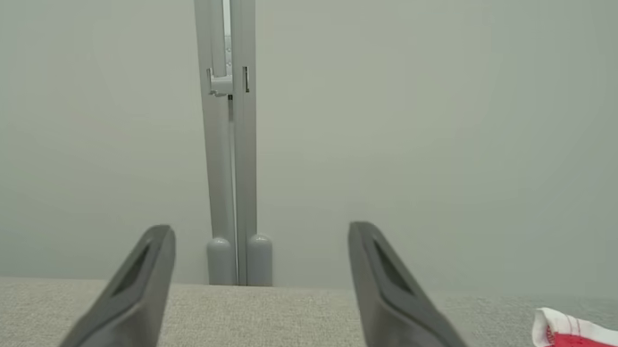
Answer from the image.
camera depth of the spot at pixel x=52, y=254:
0.61m
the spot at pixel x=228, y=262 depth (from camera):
0.63m
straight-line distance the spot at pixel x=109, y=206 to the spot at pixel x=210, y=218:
0.15m
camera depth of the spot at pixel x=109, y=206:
0.59m
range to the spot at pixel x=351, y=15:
0.56m
